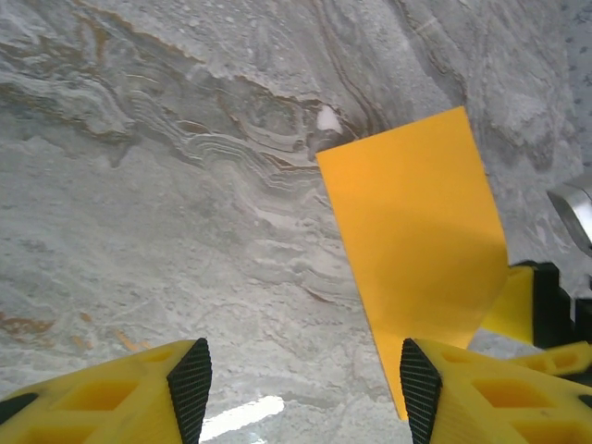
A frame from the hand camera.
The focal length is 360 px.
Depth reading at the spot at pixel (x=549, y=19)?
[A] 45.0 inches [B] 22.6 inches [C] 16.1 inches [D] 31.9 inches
B
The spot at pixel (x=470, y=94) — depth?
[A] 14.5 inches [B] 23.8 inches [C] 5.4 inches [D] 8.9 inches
A
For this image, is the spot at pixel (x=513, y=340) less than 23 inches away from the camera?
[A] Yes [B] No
A
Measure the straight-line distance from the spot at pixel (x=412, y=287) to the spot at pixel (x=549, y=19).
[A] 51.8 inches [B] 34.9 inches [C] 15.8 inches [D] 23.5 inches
D
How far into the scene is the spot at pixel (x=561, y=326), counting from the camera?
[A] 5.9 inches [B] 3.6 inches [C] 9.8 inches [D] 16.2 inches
C
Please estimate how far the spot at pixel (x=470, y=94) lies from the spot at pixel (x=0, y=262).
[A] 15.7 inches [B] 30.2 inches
A
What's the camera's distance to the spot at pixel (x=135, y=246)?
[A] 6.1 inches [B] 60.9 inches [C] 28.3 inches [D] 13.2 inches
A
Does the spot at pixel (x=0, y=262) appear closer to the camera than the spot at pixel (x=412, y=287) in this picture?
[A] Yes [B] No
A
